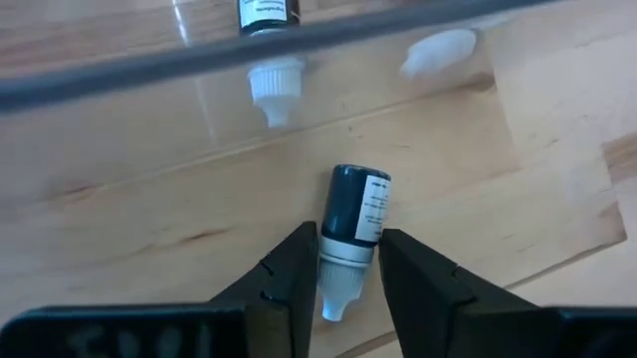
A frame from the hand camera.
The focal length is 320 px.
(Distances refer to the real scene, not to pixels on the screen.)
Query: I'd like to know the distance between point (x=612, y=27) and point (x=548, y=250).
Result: 0.103 m.
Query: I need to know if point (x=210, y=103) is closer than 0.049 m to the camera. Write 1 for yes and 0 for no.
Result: 0
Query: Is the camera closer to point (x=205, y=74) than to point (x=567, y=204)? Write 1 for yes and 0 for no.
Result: 1
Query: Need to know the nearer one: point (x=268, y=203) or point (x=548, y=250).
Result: Point (x=268, y=203).
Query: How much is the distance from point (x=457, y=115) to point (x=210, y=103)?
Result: 0.089 m.
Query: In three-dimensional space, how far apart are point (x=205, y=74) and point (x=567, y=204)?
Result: 0.149 m.
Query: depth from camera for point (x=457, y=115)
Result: 0.122 m.
